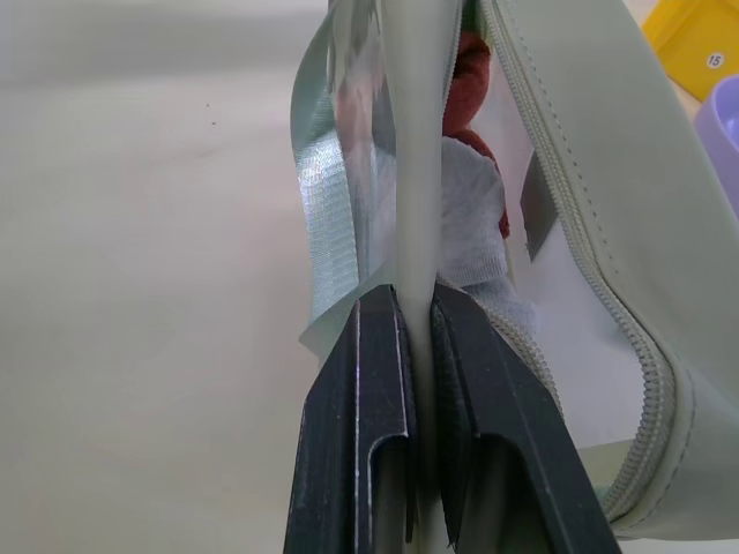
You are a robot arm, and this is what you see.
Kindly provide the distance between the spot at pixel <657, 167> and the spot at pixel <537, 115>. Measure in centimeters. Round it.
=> 3 cm.
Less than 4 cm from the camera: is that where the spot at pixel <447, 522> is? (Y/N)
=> N.
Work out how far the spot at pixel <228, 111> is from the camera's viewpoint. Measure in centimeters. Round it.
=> 30 cm.
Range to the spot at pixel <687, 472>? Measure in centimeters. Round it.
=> 7 cm.
